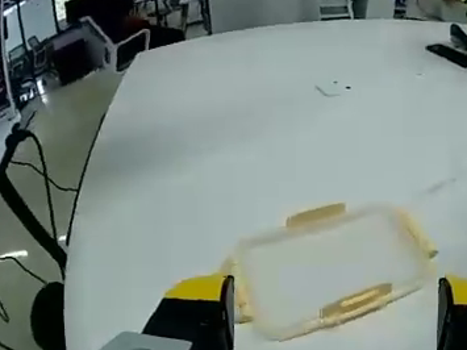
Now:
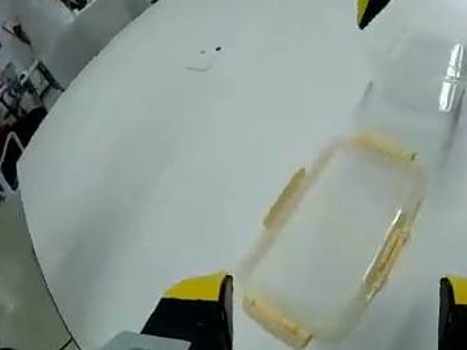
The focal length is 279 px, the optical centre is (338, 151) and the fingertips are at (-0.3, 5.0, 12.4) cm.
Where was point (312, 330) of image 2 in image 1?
[255, 317]
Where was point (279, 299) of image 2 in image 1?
[251, 283]
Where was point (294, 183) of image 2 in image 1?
[329, 209]
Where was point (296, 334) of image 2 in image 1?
[240, 308]
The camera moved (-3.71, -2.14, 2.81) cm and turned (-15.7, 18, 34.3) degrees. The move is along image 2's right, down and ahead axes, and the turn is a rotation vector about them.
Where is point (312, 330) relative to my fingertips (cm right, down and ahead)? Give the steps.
Same point in image 1: (255, 317)
Lens distortion: too large to triangulate
Estimated depth ~ 18.7 cm
Right of the camera ~ -2.0 cm
Down from the camera ~ 14.2 cm
Offset = (right, down, depth) - fingertips = (-2.0, 14.2, 18.7) - (-0.3, 5.0, 12.4) = (-1.7, 9.2, 6.3) cm
Between the fingers? no
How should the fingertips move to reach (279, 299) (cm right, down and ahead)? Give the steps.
Same point in image 1: (251, 283)
Lens distortion: too large to triangulate
Estimated depth ~ 20.4 cm
Right of the camera ~ -4.9 cm
Down from the camera ~ 12.3 cm
Offset = (right, down, depth) - fingertips = (-4.9, 12.3, 20.4) - (-0.3, 5.0, 12.4) = (-4.6, 7.3, 8.0) cm
Between the fingers? no
